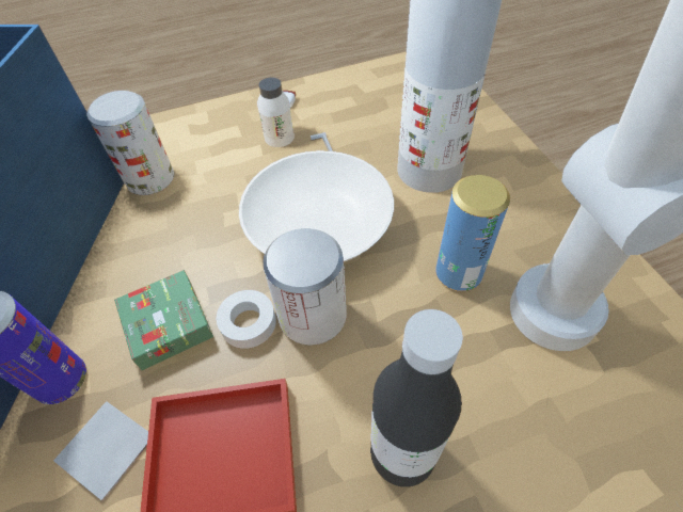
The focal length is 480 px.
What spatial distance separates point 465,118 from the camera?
1.773ft

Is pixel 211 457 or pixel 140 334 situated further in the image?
pixel 140 334

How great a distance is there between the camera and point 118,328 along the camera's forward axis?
0.522 meters

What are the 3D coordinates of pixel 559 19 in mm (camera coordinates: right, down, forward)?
(1010, -1094, 2200)

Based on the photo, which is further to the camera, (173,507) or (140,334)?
(140,334)

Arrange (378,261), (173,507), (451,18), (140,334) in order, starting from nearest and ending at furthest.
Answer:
(173,507) < (451,18) < (140,334) < (378,261)

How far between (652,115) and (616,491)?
0.316 m

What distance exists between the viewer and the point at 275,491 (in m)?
0.416

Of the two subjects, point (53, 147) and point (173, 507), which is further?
point (53, 147)

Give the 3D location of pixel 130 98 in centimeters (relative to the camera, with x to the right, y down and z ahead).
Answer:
(-25.2, -18.8, 56.8)

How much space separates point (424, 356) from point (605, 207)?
0.201 metres

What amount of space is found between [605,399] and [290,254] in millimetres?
331

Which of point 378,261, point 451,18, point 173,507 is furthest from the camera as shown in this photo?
point 378,261

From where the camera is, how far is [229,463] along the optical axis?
1.413ft

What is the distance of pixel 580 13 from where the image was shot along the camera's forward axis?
7.308ft

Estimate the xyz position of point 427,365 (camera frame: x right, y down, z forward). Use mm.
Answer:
(44, 57, 246)

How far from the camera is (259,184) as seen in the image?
598 mm

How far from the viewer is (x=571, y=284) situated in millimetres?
428

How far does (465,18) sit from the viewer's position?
1.448ft

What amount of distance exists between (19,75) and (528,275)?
0.548m

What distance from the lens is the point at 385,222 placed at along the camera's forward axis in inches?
21.67

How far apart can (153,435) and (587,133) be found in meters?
1.777

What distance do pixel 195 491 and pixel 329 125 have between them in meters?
0.514
